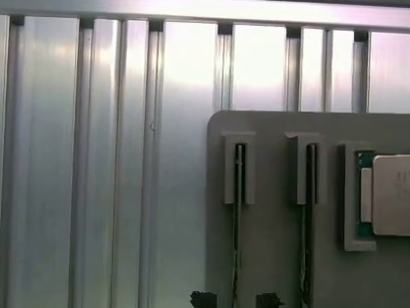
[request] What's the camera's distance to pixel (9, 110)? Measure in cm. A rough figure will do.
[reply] around 23 cm
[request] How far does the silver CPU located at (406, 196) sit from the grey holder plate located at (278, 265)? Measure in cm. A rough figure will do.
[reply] around 8 cm
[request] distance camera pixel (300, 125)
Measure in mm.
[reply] around 218 mm
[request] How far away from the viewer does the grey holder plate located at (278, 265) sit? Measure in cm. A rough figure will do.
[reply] around 21 cm
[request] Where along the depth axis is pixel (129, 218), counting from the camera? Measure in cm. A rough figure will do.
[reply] around 22 cm
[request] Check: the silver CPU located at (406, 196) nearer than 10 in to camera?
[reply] yep
